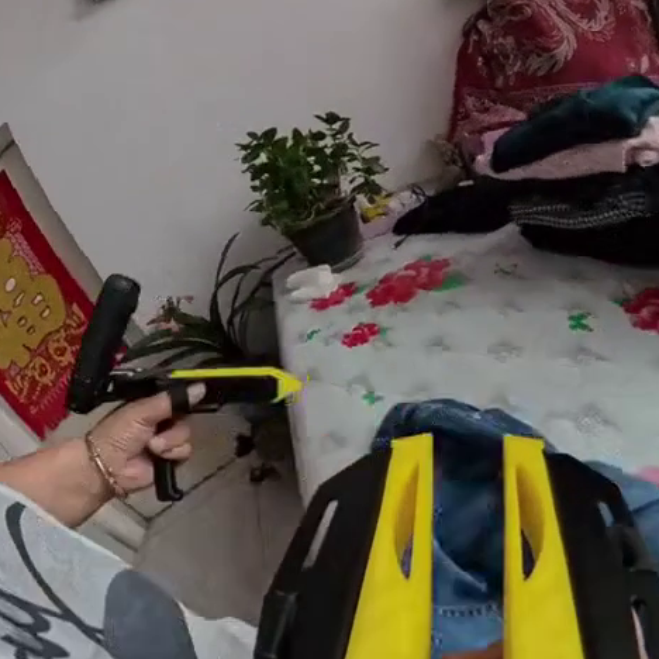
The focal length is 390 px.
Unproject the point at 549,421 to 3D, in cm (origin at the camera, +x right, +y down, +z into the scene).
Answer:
(22.5, 8.7, 35.5)

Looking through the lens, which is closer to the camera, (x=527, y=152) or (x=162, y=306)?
(x=527, y=152)

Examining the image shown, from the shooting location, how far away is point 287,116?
1239mm

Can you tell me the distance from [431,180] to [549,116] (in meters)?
0.87

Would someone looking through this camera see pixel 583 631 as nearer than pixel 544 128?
Yes

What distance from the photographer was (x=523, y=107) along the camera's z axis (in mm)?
1027

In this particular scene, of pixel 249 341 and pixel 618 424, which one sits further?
pixel 249 341

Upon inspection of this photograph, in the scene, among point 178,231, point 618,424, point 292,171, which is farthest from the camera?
point 178,231

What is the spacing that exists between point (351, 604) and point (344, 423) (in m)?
0.48

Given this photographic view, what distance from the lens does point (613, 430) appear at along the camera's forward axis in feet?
1.00

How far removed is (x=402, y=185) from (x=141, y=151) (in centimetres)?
85.0

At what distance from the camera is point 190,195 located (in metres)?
1.26

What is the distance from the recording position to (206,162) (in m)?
1.24

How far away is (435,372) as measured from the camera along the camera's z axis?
0.53 meters

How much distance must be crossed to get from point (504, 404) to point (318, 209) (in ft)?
2.32

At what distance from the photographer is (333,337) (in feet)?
2.51

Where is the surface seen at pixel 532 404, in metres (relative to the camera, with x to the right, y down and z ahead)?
(0.221, 0.075, 0.388)

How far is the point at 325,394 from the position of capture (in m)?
0.61

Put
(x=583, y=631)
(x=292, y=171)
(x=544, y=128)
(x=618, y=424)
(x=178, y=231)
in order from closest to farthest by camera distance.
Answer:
(x=583, y=631) < (x=618, y=424) < (x=544, y=128) < (x=292, y=171) < (x=178, y=231)

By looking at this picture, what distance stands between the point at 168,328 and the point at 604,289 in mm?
1207

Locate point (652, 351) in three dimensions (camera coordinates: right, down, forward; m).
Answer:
(0.369, 0.002, 0.360)

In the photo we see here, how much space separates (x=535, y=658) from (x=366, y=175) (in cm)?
101.4

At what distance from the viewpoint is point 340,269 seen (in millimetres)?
1032
